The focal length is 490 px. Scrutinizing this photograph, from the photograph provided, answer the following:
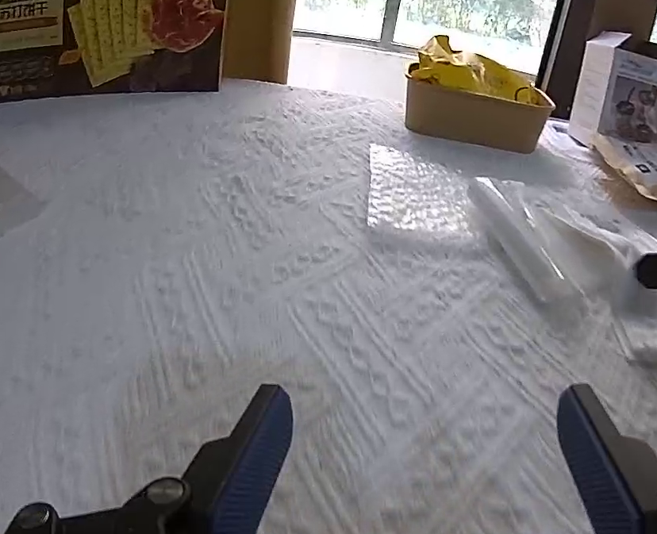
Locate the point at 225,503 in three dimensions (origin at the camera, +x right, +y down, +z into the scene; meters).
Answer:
(-0.020, 0.042, 0.080)

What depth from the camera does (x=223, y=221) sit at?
0.316 m

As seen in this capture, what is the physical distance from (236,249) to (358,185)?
126 millimetres

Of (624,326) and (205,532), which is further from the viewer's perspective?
(624,326)

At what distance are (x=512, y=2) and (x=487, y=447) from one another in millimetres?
2218

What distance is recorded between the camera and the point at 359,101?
0.560 meters

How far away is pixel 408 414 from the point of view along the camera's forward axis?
20.3 centimetres

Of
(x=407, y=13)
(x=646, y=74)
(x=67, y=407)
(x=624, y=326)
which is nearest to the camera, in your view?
(x=67, y=407)

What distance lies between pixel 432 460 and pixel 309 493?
52 millimetres

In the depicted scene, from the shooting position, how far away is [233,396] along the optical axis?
20.4 cm

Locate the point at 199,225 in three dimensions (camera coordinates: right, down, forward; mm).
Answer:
(-84, -26, 309)

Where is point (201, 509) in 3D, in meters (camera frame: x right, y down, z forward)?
(-0.024, 0.041, 0.076)

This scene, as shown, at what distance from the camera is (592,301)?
275 millimetres

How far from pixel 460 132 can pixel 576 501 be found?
1.306ft

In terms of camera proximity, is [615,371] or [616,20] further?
[616,20]

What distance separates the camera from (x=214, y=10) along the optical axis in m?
0.485

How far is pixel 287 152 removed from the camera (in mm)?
414

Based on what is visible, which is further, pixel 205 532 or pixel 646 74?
pixel 646 74

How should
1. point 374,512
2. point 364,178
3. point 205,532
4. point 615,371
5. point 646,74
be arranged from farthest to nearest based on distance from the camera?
point 646,74
point 364,178
point 615,371
point 374,512
point 205,532

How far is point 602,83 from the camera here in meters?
0.464

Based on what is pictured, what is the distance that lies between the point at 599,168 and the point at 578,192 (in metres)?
0.099

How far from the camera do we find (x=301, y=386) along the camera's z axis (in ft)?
0.697

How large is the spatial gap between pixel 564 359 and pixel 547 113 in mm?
327
